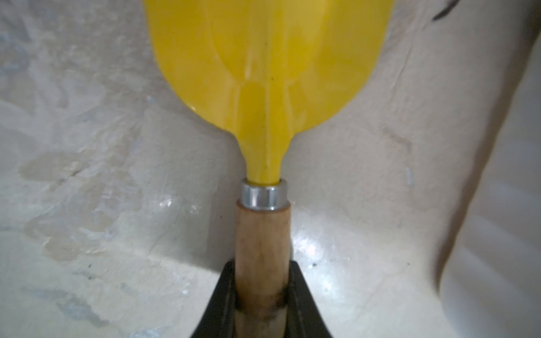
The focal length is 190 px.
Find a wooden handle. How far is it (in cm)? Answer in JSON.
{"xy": [263, 306], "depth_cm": 6.9}
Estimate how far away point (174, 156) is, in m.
0.07
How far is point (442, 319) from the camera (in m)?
0.11
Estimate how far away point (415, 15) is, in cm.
6.6
